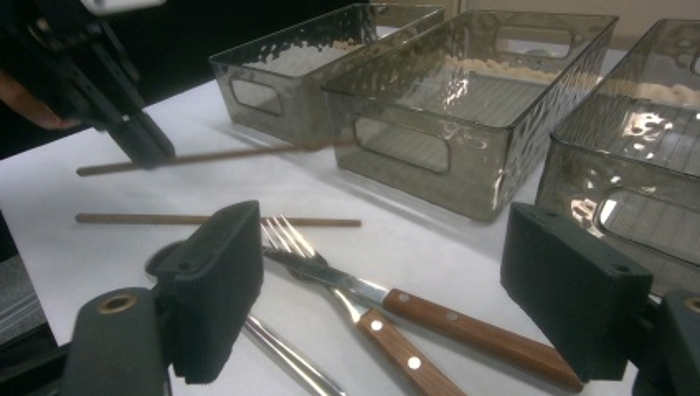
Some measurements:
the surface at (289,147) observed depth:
14.6 in
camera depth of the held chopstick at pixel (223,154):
14.8 in
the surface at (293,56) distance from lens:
19.0 in
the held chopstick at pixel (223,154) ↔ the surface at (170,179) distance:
2.2 in
